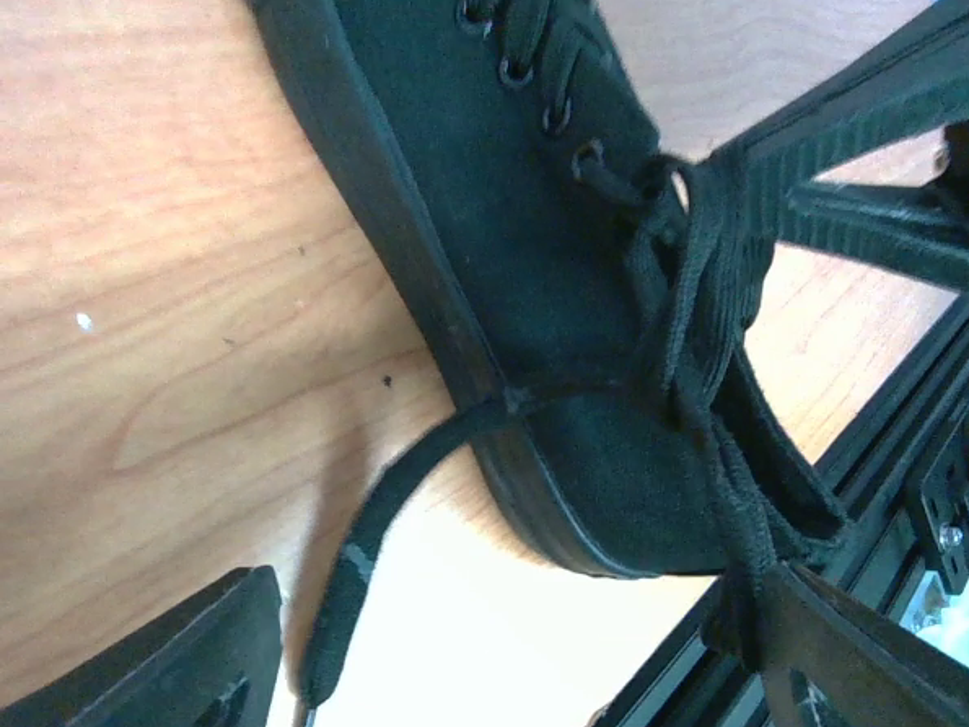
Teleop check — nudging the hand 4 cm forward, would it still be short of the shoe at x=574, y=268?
yes
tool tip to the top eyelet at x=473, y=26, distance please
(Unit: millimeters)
128
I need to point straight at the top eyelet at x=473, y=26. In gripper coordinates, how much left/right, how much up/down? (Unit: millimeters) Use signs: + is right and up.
-11, 83
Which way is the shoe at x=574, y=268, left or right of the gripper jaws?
right
